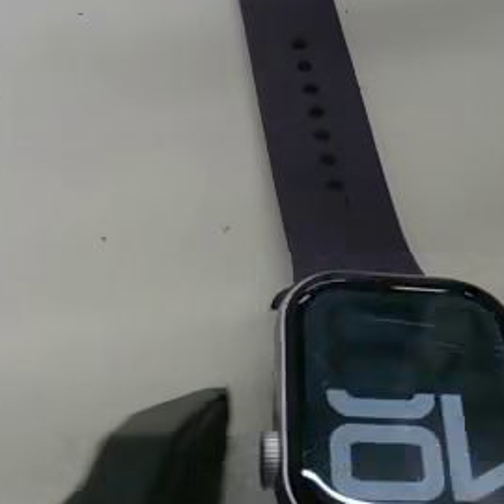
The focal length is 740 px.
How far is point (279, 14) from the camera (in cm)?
14.7
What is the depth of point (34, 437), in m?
0.100
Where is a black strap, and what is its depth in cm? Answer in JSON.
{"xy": [331, 183], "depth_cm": 12.4}
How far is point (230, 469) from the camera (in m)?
0.102
